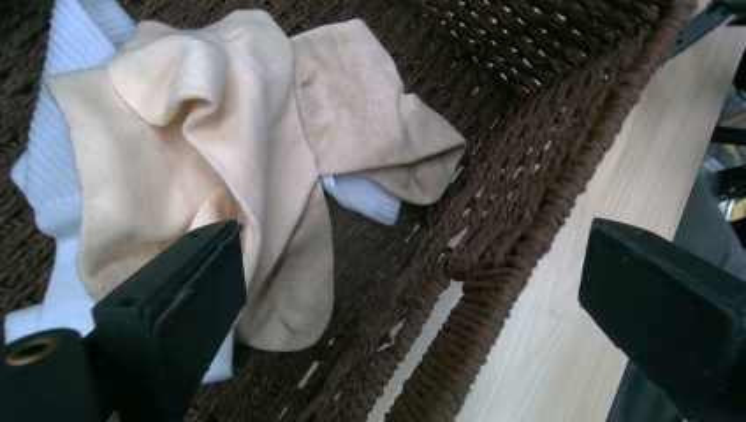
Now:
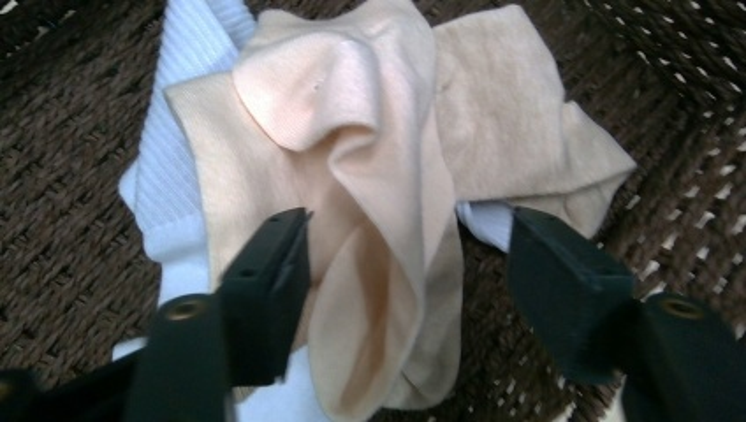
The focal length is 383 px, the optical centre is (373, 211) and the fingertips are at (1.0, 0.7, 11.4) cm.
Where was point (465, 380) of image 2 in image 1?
[342, 326]
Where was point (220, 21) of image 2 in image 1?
[104, 31]
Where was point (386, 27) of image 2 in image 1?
[240, 33]
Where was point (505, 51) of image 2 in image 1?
[351, 54]
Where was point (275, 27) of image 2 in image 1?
[147, 33]
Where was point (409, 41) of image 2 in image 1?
[262, 44]
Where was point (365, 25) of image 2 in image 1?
[224, 33]
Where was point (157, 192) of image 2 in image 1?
[47, 172]
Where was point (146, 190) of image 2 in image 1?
[36, 171]
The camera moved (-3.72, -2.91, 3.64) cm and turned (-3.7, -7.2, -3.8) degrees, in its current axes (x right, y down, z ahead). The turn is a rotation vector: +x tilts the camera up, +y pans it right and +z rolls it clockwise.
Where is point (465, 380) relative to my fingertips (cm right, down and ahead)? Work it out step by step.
Match in image 1: (342, 326)
Lens distortion: small
With the camera's turn undone = (342, 326) rotated by (3.7, 7.2, 3.8) degrees = (384, 298)
Parallax in y = 298 − 380 = -82 px
Pixels from centre = 298 − 211 = 87 px
Depth = (focal length × move down − pixels from centre × move ahead) ÷ parallax = (383 × (-2.91) − 87 × 3.64) ÷ (-82) = (-1114.53 − 316.68) ÷ (-82) = -1431.21 ÷ (-82) = 17.5 cm
Right of the camera = (x − centre x) × depth ÷ focal length = (465 − 373) × 17.5 ÷ 383 = 4.2 cm
Down from the camera = (y − centre y) × depth ÷ focal length = (380 − 211) × 17.5 ÷ 383 = 7.7 cm
Offset = (right, down, depth) − fingertips = (4.2, 7.7, 17.5) − (1.0, 0.7, 11.4) = (3.2, 7.0, 6.1) cm
Between the fingers? no
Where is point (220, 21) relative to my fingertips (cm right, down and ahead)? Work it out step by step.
Match in image 1: (104, 31)
Lens distortion: small
With the camera's turn undone = (104, 31) rotated by (3.7, 7.2, 3.8) degrees = (175, -1)
Parallax in x = 175 − 220 = -45 px
Pixels from centre = 175 − 373 = -198 px
Depth = (focal length × move right − pixels from centre × move ahead) ÷ parallax = (383 × (-3.72) − (-198) × 3.64) ÷ (-45) = (-1424.76 − (-720.72)) ÷ (-45) = -704.04 ÷ (-45) = 15.6 cm
Right of the camera = (x − centre x) × depth ÷ focal length = (220 − 373) × 15.6 ÷ 383 = -6.2 cm
Down from the camera = (y − centre y) × depth ÷ focal length = (21 − 211) × 15.6 ÷ 383 = -7.7 cm
Offset = (right, down, depth) − fingertips = (-6.2, -7.7, 15.6) − (1.0, 0.7, 11.4) = (-7.2, -8.4, 4.2) cm
Between the fingers? no
